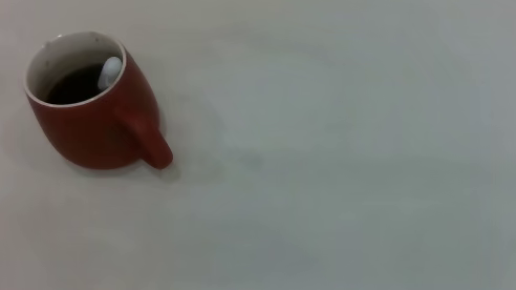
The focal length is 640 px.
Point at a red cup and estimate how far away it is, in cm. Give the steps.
Position in the image: (108, 130)
Edge pixels: (60, 35), (124, 165)
Size in pixels = √((124 - 60)² + (165 - 35)²) = 145 px
Actual size ≈ 12.0 cm
Distance = focal length × actual size / size in pixels = 640 × 12.0 / 145 = 53.0 cm
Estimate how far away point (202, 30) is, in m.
0.644
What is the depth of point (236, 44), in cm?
63.4
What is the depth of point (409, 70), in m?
0.615
